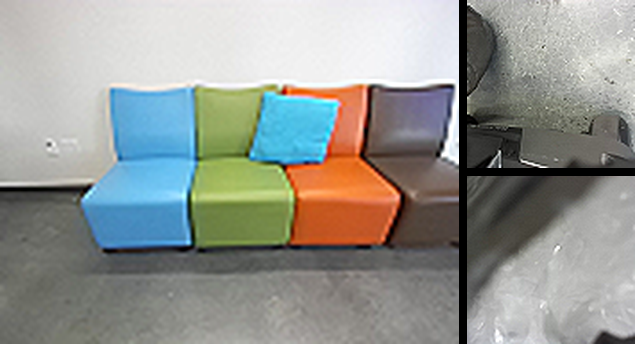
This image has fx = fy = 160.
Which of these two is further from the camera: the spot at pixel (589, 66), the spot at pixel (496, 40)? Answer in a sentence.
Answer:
The spot at pixel (496, 40) sits farther back.
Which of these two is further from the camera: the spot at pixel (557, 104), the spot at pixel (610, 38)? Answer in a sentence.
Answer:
The spot at pixel (557, 104) sits farther back.
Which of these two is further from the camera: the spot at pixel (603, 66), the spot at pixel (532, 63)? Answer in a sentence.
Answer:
The spot at pixel (532, 63) sits farther back.
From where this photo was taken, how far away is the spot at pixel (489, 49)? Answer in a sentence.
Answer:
It's roughly 49.3 cm from the lens.
